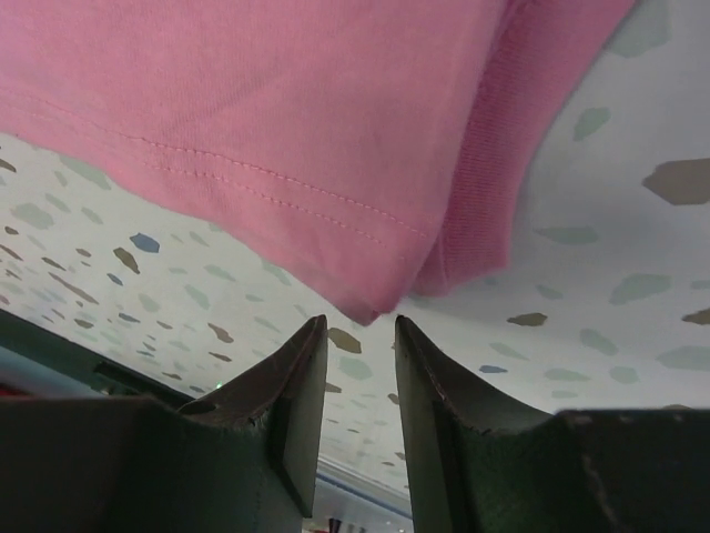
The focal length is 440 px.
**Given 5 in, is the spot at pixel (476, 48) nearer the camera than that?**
yes

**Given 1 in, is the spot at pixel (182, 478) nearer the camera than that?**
no

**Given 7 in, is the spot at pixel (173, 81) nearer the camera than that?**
yes

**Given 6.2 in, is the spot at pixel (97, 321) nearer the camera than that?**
no

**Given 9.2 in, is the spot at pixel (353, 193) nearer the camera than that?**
yes

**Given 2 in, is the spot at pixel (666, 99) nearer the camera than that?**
no

